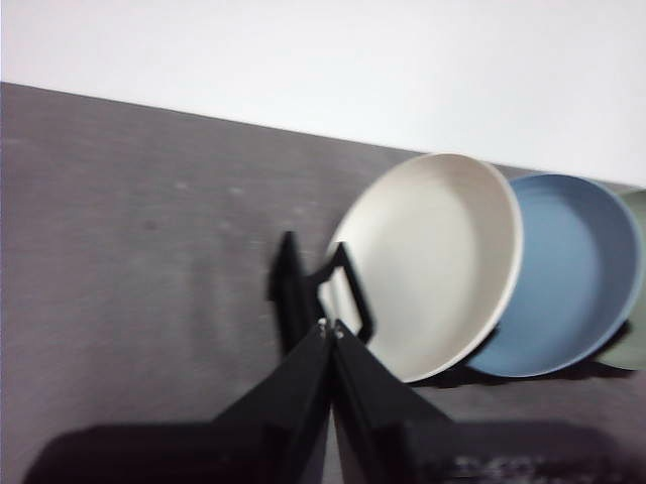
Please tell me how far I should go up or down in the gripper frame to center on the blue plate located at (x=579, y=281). 10.3 cm down
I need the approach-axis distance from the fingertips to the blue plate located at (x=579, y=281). around 25.5 cm
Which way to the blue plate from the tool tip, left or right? right
